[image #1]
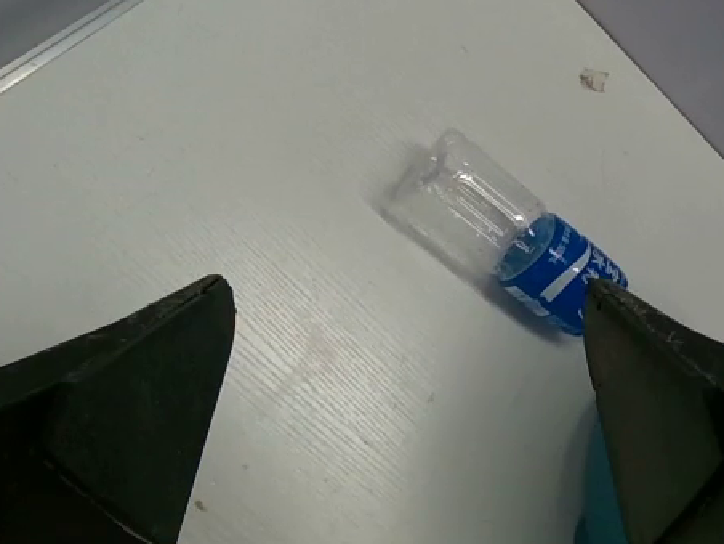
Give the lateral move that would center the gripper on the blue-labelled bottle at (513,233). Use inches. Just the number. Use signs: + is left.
-2.7
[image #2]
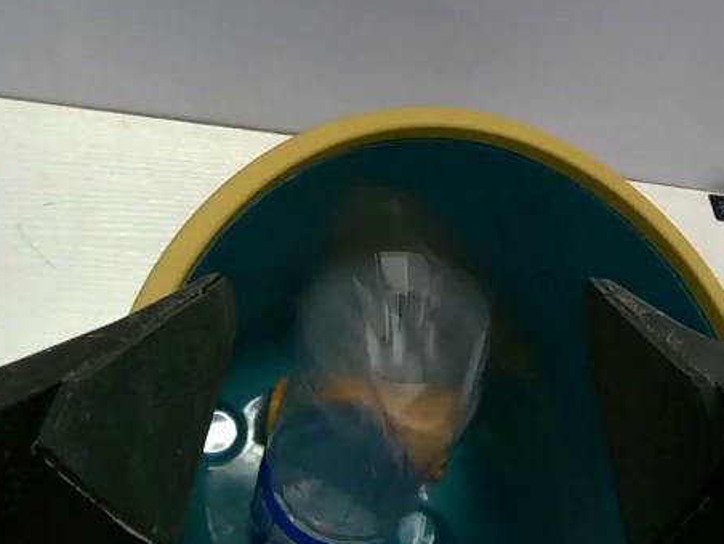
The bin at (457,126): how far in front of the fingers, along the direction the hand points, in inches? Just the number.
4.1
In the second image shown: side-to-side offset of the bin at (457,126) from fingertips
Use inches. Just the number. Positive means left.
-0.6
